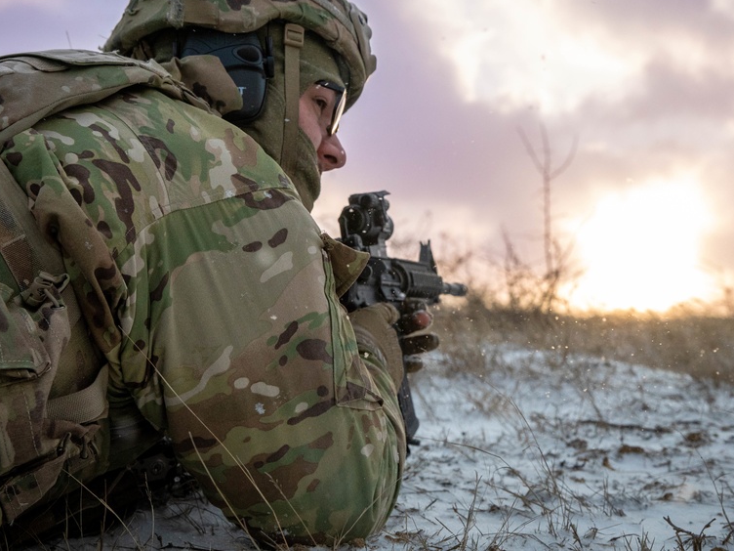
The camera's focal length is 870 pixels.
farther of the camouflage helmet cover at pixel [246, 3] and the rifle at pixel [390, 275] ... The rifle.
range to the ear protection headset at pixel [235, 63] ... 89.8 centimetres.
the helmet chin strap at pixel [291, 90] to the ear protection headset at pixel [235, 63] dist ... 6.4 centimetres.
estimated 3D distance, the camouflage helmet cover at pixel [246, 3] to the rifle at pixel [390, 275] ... 38.3 centimetres.
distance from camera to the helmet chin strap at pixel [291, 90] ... 91.9 centimetres.
